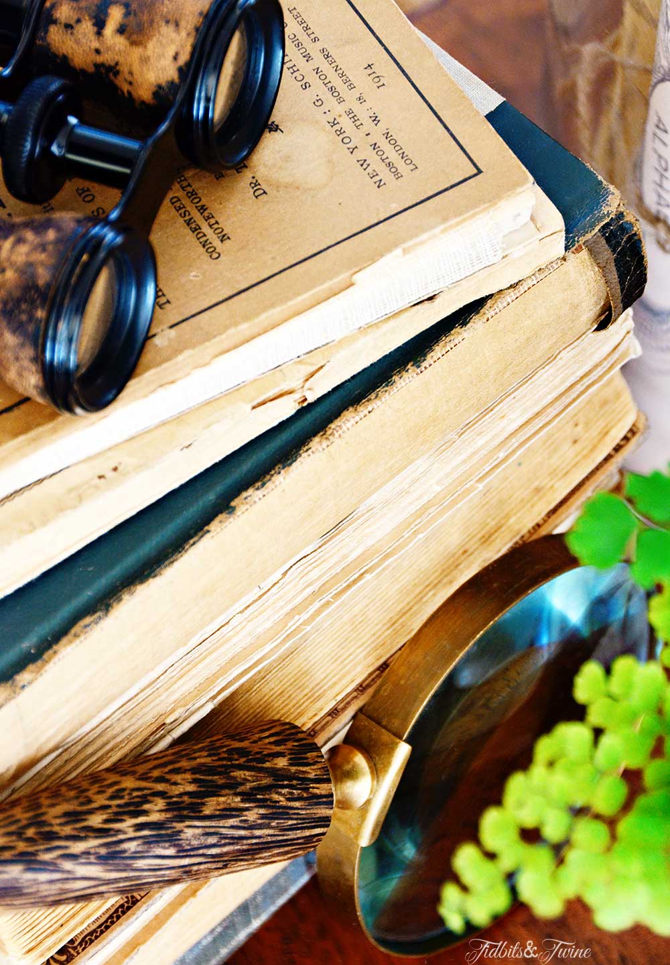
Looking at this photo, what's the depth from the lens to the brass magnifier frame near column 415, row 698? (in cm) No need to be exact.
31 centimetres
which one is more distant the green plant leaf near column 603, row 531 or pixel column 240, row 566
pixel column 240, row 566
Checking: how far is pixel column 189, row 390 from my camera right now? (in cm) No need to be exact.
26 centimetres
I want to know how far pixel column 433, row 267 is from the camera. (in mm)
276 millimetres
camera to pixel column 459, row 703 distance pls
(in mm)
326 millimetres
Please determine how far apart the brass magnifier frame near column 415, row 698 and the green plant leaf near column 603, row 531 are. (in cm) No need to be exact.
9 centimetres
